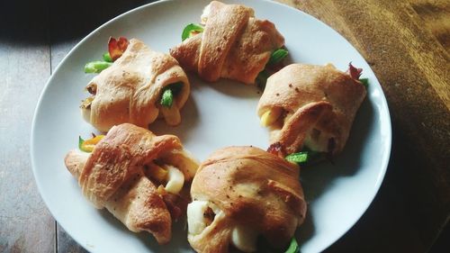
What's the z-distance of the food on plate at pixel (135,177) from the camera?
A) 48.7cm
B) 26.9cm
A) 48.7cm
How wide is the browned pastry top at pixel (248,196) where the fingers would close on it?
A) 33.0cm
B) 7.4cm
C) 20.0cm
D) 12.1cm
B) 7.4cm
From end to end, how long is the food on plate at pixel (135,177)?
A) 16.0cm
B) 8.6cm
B) 8.6cm
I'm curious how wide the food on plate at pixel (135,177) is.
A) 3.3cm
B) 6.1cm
B) 6.1cm
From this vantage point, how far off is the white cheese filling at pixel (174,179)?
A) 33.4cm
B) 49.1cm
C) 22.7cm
B) 49.1cm
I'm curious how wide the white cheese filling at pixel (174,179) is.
1.1cm.
